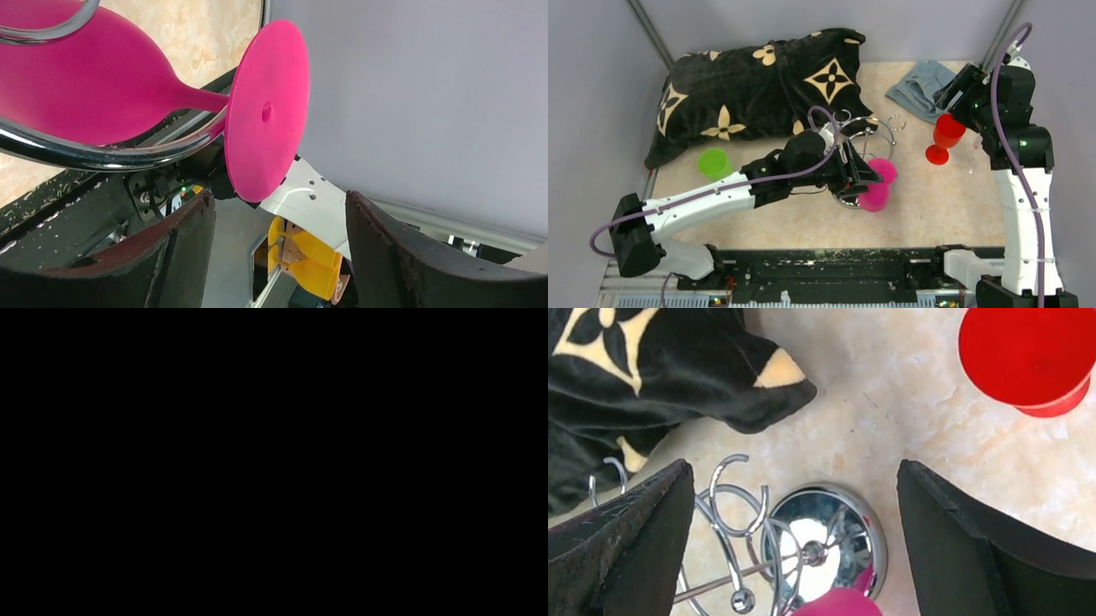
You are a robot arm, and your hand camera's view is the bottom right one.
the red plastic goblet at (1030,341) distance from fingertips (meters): 0.21
